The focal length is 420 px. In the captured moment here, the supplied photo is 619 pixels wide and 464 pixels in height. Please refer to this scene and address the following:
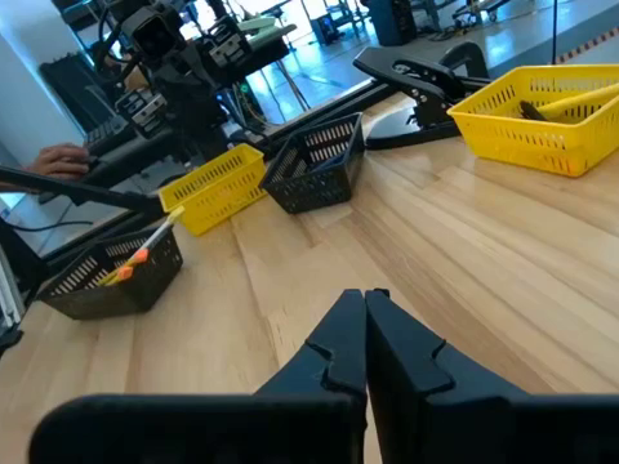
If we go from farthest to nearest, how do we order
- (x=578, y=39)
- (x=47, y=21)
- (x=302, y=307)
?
(x=47, y=21) > (x=578, y=39) > (x=302, y=307)

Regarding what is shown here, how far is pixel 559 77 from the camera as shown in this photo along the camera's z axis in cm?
41.9

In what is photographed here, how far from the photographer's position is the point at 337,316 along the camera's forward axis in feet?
0.286

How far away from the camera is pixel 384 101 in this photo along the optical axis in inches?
29.88

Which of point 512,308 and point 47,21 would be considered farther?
point 47,21

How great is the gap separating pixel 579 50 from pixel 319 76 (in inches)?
91.73

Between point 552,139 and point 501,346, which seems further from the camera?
point 552,139

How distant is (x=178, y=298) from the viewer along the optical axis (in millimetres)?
473

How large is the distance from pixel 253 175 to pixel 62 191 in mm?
317

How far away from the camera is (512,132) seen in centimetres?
37.5

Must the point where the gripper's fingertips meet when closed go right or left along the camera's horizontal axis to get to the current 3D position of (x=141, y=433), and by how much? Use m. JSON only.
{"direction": "left", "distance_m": 0.029}

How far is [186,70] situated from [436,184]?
0.343 meters

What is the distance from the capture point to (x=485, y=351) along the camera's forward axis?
0.256 meters

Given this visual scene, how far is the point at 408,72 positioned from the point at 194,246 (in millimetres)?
375

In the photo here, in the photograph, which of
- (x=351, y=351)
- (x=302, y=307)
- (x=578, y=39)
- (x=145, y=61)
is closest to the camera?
(x=351, y=351)

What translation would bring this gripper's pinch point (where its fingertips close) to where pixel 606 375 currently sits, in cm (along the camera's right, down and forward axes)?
(14.3, 5.7, 10.5)

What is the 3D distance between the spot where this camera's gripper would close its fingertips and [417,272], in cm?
24.5

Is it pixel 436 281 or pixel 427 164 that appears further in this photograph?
pixel 427 164

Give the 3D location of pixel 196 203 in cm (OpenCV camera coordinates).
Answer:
(-15.0, -3.9, 56.3)

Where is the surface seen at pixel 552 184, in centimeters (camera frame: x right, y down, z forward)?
(21.5, -4.2, 36.0)

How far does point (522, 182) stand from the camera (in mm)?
381

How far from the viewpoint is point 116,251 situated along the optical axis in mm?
567

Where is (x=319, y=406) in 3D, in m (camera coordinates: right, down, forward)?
(0.001, 0.015, 0.035)

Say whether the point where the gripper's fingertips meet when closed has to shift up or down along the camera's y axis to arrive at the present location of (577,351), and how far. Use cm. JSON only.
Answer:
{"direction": "down", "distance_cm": 4.9}

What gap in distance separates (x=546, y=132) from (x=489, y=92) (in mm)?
129

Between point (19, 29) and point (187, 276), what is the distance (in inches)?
216.89

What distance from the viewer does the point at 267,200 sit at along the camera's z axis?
0.596 meters
